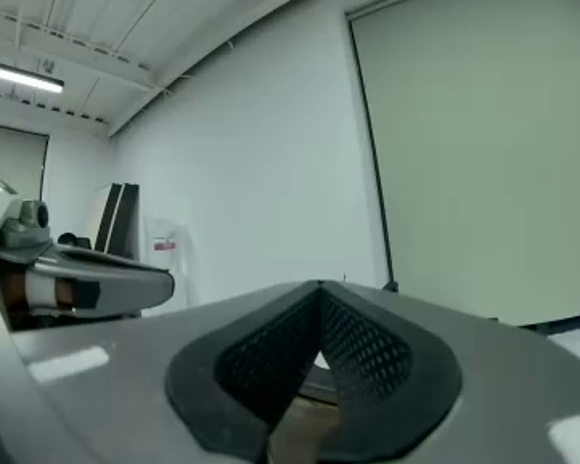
[INFO] the point at (412,135) depth value (cm): 104.4
[INFO] point-to-point distance the point at (151,164)–the point at (147,283) (cm): 271.7
[INFO] point-to-point distance the point at (127,118)–the point at (412,135) (cm): 337.0
